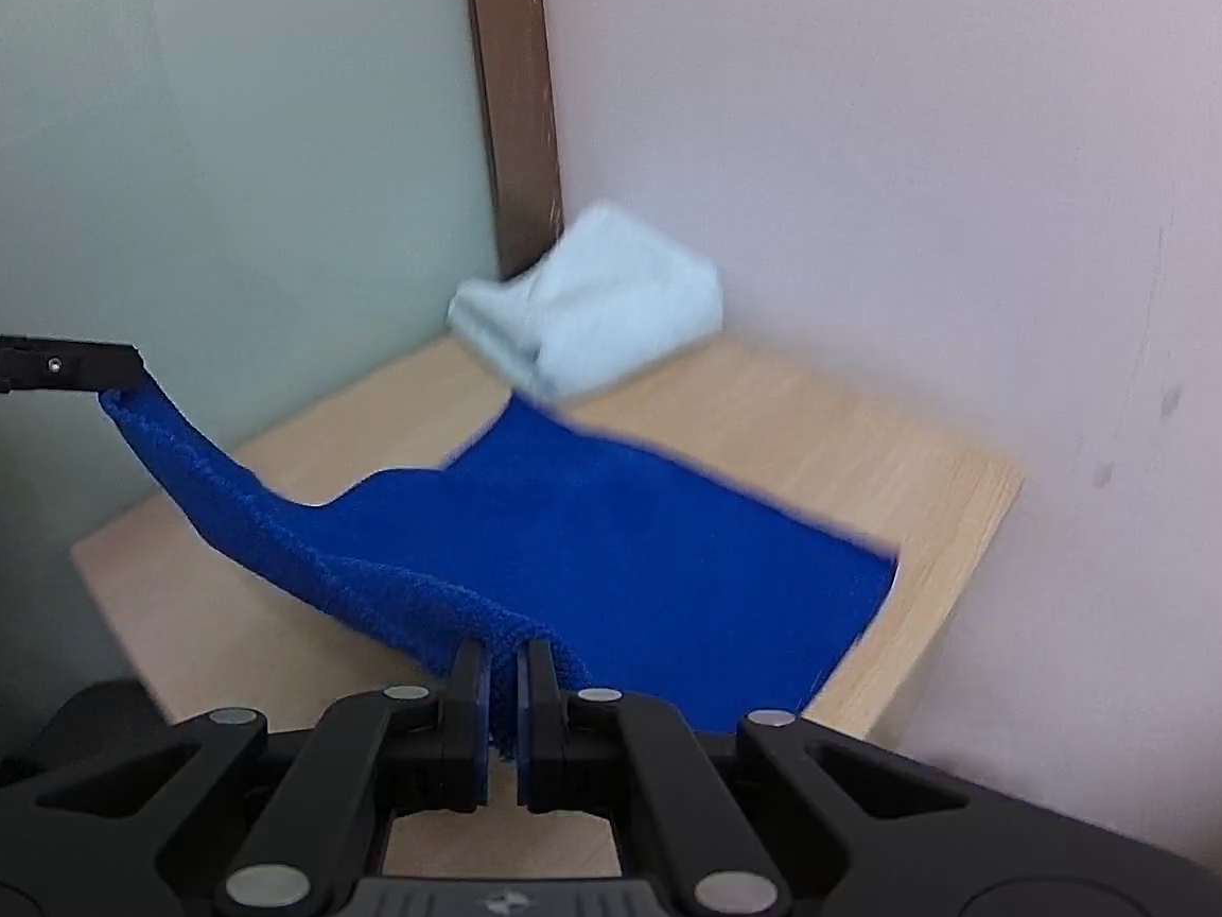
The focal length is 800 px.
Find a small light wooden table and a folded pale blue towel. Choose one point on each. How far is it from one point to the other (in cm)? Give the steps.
Small light wooden table: pixel (857, 430), depth ≈ 44.8 cm
Folded pale blue towel: pixel (592, 303), depth ≈ 49.9 cm
Gap across the image ≈ 17.8 cm
Depth gap = 49.9 − 44.8 = 5.1 cm
Total distance = √(gap across the image² + depth gap²) = √(17.8² + 5.1²) = 18.5 cm
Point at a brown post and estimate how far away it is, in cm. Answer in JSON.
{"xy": [507, 27], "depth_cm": 51.9}
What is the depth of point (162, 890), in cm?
5.4
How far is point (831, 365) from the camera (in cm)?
51.2
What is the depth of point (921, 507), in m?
0.39
